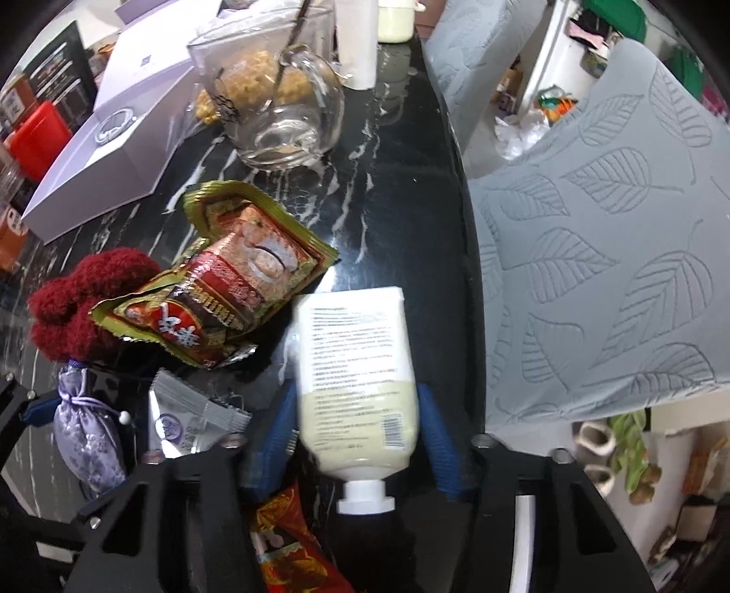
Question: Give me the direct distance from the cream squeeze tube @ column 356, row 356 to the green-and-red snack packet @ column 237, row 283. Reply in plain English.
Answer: About 5.7 centimeters.

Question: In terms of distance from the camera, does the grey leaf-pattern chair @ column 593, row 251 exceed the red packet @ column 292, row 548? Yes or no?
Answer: Yes

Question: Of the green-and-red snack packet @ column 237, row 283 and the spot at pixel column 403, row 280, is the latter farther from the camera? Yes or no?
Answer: Yes

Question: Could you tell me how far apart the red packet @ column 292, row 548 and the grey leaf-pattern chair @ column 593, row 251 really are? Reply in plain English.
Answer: 36.3 centimeters

